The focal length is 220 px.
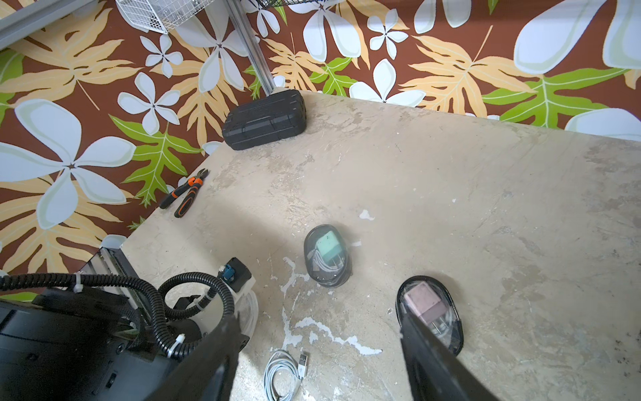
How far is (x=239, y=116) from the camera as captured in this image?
678mm

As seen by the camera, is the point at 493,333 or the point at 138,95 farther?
the point at 138,95

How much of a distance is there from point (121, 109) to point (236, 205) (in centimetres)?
37.1

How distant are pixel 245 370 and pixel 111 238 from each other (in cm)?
56.9

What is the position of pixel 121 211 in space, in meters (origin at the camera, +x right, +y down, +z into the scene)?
(-0.567, 0.031, 0.643)

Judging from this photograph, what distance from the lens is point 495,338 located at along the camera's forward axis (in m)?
0.302

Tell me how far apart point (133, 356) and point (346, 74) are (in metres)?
0.702

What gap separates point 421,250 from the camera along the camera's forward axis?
15.33 inches

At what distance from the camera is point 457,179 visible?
0.443 meters

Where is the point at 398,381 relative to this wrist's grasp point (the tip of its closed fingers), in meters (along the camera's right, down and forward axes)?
(0.107, 0.181, 0.211)

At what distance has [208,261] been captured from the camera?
0.509 m

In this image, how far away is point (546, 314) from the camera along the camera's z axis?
0.986ft

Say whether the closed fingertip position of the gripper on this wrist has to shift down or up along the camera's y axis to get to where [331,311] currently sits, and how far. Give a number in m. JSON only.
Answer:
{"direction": "down", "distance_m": 0.125}

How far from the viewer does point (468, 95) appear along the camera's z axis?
1.677ft

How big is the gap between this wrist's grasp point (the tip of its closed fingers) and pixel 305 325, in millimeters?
319

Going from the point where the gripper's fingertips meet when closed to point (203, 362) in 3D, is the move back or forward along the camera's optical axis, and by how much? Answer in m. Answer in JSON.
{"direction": "back", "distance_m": 0.027}

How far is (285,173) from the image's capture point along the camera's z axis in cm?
59.0

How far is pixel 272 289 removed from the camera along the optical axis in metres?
0.428

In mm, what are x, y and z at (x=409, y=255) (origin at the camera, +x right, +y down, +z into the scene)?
(158, 91, 391)

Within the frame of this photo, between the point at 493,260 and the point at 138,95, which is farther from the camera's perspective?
the point at 138,95

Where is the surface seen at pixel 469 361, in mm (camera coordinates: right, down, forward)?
(199, 199, 297)

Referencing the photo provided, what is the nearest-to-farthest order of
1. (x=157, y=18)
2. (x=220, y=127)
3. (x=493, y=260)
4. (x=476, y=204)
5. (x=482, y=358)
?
(x=482, y=358)
(x=493, y=260)
(x=476, y=204)
(x=157, y=18)
(x=220, y=127)

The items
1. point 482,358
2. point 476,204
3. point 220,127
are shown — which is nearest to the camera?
point 482,358

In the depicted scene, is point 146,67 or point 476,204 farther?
point 146,67

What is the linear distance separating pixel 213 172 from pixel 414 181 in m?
0.561

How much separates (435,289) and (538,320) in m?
0.132

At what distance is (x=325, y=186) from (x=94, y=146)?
57.7cm
